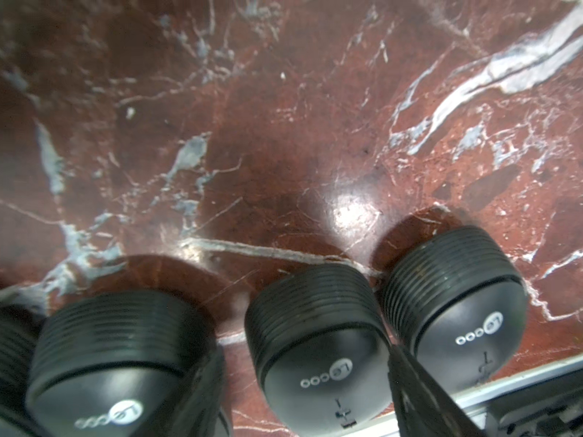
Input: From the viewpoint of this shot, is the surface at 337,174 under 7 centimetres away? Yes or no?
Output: No
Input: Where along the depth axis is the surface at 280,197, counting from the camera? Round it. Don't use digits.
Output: Ten centimetres
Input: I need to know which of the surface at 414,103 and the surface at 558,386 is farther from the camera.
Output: The surface at 558,386
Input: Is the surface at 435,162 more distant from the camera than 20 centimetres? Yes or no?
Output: No
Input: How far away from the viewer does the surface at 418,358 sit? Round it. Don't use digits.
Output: Ten centimetres
